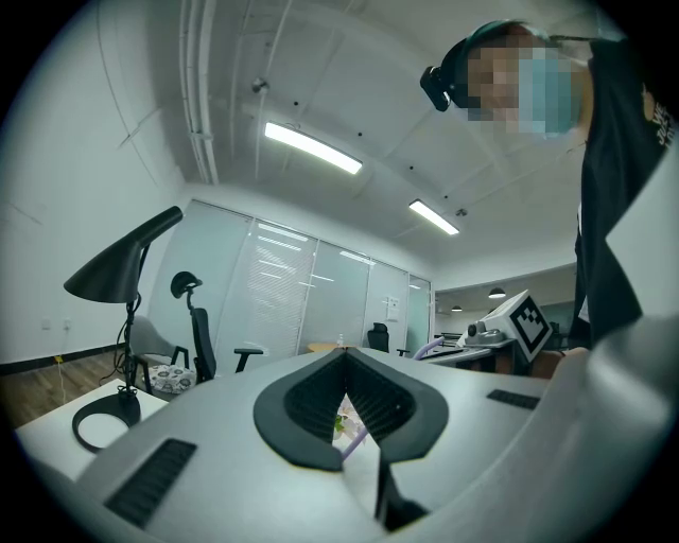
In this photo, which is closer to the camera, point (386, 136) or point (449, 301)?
point (386, 136)

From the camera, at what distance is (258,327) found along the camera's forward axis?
2008mm

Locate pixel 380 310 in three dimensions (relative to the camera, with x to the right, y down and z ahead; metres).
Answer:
(0.749, 0.756, 2.946)

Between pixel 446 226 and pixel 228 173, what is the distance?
3862 millimetres

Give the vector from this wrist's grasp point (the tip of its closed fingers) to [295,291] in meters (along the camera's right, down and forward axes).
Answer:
(-0.692, 0.256, 2.234)

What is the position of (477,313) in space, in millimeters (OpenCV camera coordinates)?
(3794, 1190, 3566)

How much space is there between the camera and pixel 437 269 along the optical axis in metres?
3.91

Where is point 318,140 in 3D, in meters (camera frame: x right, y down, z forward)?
(-0.245, -1.444, 1.478)

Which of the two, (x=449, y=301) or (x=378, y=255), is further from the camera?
(x=449, y=301)

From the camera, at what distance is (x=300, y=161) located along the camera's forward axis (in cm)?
254.4

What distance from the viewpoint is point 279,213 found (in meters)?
2.47

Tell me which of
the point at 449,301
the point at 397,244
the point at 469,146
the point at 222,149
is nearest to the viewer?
the point at 469,146

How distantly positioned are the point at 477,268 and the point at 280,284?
3933 millimetres

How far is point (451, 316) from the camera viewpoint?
4288 millimetres

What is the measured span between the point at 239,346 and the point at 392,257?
321.5cm

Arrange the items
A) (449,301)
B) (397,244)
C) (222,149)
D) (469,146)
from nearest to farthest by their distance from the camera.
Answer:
(469,146), (222,149), (397,244), (449,301)

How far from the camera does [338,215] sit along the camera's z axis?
298.0cm

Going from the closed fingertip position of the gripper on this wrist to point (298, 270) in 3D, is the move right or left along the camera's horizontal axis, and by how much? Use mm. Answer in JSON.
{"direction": "left", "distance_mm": 663}

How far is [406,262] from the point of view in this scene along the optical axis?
357.6 cm

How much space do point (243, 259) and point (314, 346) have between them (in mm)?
1572

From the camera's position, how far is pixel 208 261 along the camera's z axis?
6.130ft

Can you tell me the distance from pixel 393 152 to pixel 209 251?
3.23 metres

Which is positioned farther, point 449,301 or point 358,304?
point 449,301

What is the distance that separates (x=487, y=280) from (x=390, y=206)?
259.4 centimetres

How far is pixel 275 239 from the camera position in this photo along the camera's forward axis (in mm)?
2370

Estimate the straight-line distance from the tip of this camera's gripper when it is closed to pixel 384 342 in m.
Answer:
2.81

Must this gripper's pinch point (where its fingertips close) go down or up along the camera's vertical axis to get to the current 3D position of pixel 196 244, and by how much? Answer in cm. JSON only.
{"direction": "up", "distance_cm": 42.9}
